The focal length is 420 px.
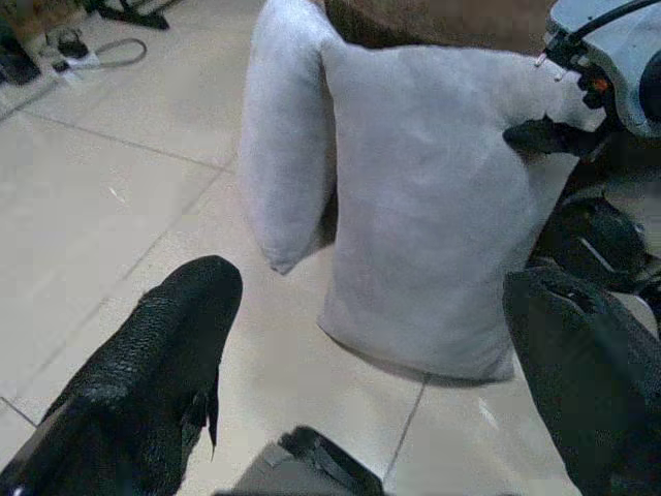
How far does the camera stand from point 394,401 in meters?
0.604

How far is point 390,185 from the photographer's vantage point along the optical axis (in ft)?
1.414

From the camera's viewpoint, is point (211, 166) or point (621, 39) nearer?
point (621, 39)

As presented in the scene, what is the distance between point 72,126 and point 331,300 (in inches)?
38.69

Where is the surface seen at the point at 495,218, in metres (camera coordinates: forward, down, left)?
(0.402, -0.029, -0.151)

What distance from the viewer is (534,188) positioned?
1.253 feet

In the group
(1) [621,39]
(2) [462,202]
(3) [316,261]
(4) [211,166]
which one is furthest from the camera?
(4) [211,166]

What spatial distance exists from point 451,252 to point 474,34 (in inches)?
8.66

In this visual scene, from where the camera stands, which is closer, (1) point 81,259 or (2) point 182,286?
(2) point 182,286

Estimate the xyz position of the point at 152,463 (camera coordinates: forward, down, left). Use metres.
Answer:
(0.066, 0.034, 0.029)

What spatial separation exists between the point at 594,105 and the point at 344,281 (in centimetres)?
34.4

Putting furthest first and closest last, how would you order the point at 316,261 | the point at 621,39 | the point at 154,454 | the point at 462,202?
the point at 316,261
the point at 462,202
the point at 621,39
the point at 154,454

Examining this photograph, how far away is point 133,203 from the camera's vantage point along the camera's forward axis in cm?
91.2

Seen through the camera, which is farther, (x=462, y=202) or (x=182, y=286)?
(x=462, y=202)

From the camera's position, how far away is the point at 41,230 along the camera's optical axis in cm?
90.6

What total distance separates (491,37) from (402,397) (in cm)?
46.9

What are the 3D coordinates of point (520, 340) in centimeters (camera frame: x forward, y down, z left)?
(9.4, 2.0, -4.1)

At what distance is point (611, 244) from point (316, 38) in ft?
1.192

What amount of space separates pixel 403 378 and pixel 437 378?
0.050 metres

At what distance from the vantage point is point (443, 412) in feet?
1.929

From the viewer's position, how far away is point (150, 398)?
0.207 ft

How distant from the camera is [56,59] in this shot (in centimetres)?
143.5

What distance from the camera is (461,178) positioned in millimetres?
396
